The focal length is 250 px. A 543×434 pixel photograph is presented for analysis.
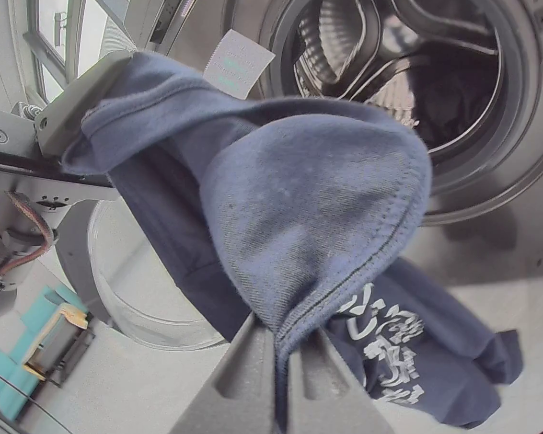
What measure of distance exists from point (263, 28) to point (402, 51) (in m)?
0.339

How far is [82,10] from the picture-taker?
1.154 m

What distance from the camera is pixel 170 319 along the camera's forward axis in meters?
0.431

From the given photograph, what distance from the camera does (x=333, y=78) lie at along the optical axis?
54.6 centimetres

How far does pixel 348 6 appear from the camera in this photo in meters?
0.384

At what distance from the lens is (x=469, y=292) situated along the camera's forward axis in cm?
44.2

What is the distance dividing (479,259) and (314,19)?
2.002ft

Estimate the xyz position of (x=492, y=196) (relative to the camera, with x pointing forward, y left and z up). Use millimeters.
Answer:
(277, -311, 16)

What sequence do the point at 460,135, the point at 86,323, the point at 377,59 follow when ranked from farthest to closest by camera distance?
the point at 86,323 > the point at 377,59 > the point at 460,135

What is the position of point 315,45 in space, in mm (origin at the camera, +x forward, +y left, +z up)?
(505, -107, 410)

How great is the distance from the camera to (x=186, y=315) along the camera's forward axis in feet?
1.416

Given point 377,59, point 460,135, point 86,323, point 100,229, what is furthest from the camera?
point 86,323

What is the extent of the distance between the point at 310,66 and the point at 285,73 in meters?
0.324

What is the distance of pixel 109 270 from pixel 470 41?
775 mm

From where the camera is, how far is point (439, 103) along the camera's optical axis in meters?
0.339

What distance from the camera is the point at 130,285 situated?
1.285 feet

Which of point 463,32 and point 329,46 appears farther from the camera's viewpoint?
point 329,46

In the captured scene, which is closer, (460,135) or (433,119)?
(460,135)

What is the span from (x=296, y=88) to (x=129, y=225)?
13.27 inches

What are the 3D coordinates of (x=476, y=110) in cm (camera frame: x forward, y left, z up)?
(28.9, -31.8, 15.0)

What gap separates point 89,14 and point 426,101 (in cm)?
219.0

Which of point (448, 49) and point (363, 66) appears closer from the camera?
point (448, 49)

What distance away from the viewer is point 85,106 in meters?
0.103
